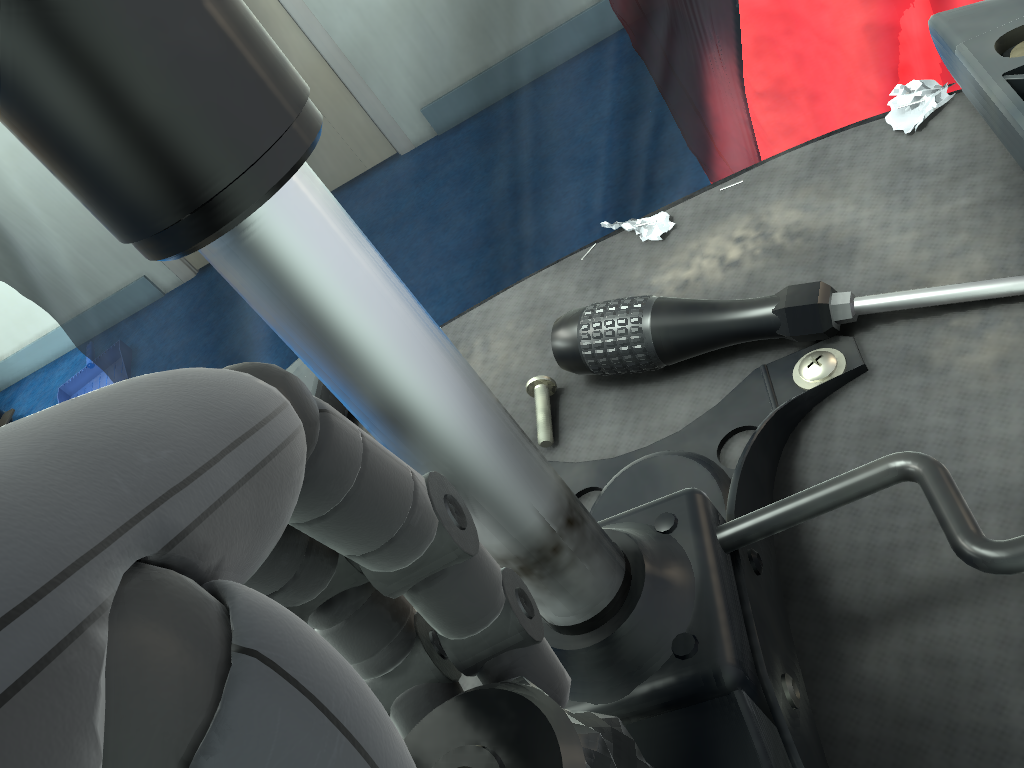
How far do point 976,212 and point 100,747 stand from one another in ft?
1.081

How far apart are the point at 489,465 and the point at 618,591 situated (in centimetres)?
5.2

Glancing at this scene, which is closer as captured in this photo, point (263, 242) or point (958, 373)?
point (263, 242)

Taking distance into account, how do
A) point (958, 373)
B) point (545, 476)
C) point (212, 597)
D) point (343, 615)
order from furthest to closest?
1. point (958, 373)
2. point (545, 476)
3. point (343, 615)
4. point (212, 597)

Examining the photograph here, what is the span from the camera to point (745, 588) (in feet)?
0.788

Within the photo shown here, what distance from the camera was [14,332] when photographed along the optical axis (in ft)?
10.390

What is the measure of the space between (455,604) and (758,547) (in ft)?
0.411

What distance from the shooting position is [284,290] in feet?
0.555

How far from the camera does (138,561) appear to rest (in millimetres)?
92

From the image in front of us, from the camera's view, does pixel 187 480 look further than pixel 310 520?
No

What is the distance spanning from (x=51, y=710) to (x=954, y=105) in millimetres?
386

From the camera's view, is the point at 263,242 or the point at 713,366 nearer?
the point at 263,242

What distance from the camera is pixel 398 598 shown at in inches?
7.43

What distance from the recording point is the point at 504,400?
1.327ft

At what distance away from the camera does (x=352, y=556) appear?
0.526ft

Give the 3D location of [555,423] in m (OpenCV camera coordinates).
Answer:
(0.017, 0.016, 0.377)

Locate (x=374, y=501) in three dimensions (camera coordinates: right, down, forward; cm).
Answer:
(-2.2, 1.8, 15.0)

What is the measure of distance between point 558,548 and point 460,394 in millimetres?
46

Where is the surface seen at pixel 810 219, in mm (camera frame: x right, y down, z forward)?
(116, -64, 372)

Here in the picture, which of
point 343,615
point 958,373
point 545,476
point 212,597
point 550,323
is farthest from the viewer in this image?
point 550,323

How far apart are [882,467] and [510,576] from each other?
101 mm

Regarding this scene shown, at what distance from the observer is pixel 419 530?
0.161 metres

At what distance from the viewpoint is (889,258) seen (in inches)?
13.23
